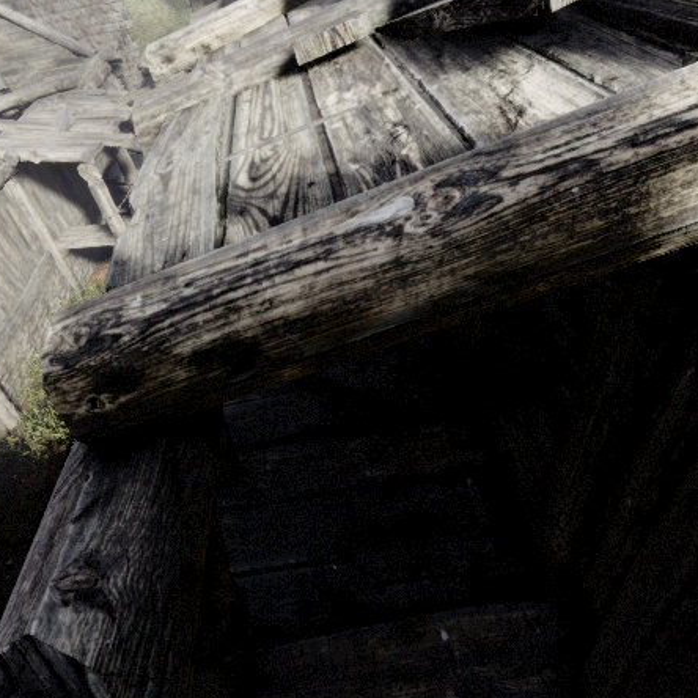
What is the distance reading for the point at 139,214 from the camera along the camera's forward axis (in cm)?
190

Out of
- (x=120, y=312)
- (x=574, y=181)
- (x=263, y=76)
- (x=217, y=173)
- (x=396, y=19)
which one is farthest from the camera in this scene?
(x=263, y=76)

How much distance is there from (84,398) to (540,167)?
4.13 ft

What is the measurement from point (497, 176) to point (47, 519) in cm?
150

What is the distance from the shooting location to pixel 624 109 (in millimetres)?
1185

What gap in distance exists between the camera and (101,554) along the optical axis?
121 centimetres

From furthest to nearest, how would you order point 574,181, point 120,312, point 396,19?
point 396,19 > point 120,312 > point 574,181

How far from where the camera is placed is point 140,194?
206 cm

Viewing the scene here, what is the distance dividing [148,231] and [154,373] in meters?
0.73

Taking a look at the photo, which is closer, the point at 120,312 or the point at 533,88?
the point at 120,312

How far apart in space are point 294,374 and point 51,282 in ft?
48.6

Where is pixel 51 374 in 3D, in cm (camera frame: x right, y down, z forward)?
(-78, 7, 125)

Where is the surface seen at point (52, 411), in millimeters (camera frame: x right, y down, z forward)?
(-6241, 1295, 10091)

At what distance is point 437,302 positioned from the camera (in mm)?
1260

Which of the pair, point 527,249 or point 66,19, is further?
point 66,19

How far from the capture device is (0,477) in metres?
9.88

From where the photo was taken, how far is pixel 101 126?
13.1 m

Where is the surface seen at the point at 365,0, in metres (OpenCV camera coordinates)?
(0.08, -1.98, 2.82)

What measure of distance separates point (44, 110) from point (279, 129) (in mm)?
15584

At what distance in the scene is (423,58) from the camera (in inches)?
89.1

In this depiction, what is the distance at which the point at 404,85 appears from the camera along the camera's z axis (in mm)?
2105

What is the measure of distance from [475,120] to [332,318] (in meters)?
0.93
